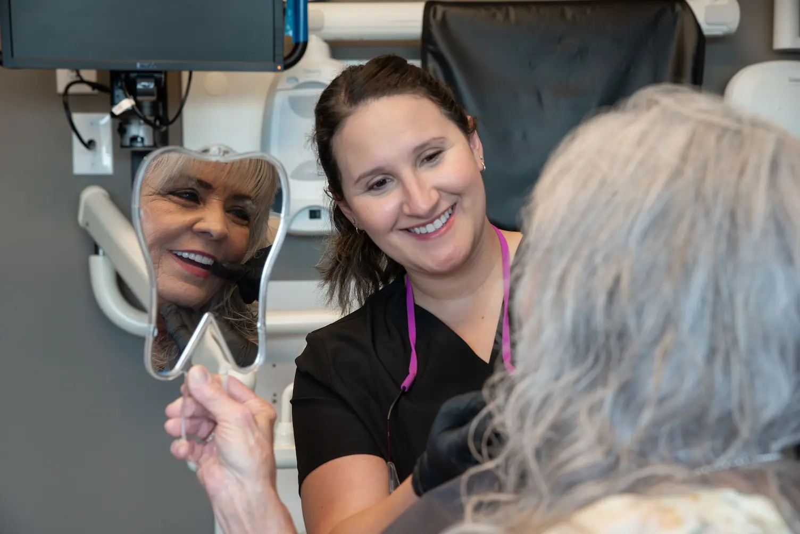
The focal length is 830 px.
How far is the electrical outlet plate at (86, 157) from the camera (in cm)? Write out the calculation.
Endpoints: (92, 112), (93, 175)
Actual size ≈ 14.5 cm
Size in pixels = √((93 − 92)² + (175 − 112)²) = 63 px
Distance = focal length × actual size ÷ size in pixels = 830 × 14.5 ÷ 63 = 191.0 cm
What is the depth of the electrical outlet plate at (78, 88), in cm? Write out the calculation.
Endpoints: (56, 80), (96, 80)
Actual size ≈ 9.3 cm
Size in pixels = 96 − 56 = 40 px
Distance = focal length × actual size ÷ size in pixels = 830 × 9.3 ÷ 40 = 193.0 cm
